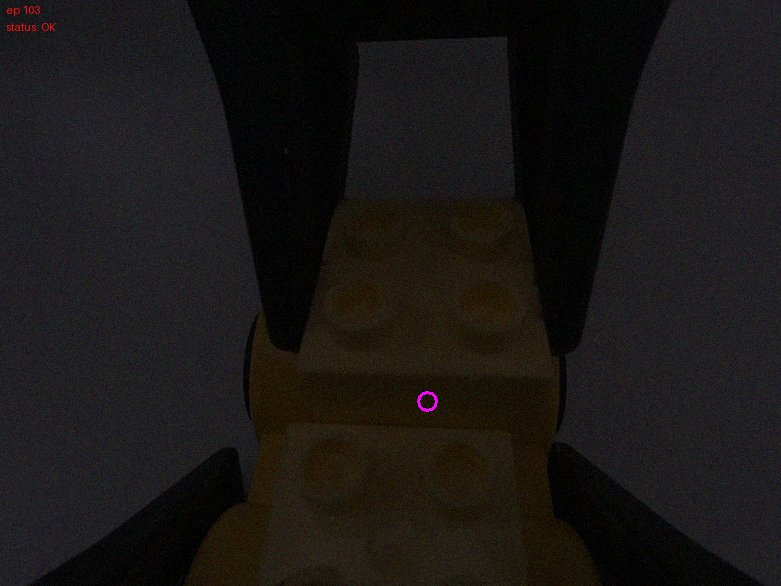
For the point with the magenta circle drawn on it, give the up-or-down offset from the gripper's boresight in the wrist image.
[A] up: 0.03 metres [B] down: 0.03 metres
A
